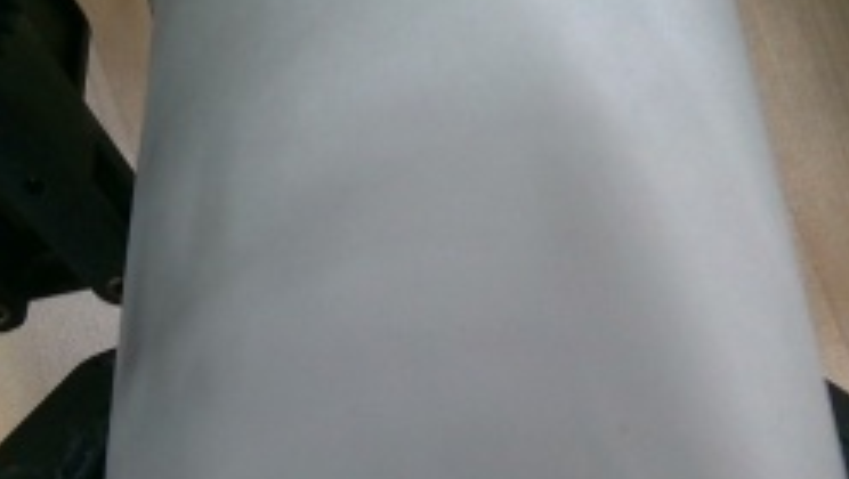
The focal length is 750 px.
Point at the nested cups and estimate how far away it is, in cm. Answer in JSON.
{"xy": [467, 357], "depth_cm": 5.5}
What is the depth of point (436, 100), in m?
0.06
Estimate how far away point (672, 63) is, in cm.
6.4
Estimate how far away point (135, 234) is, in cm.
7.3
